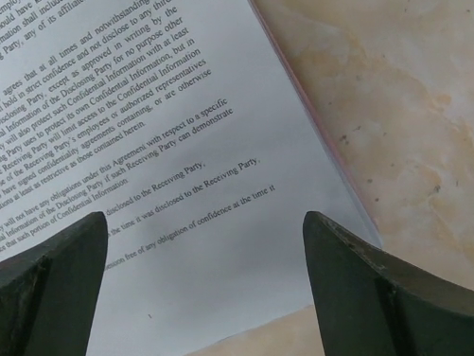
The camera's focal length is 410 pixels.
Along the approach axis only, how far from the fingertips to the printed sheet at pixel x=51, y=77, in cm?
5.9 cm
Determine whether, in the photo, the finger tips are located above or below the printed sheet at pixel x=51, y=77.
below
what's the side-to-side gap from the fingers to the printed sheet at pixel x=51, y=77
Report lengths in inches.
2.6 in to the left
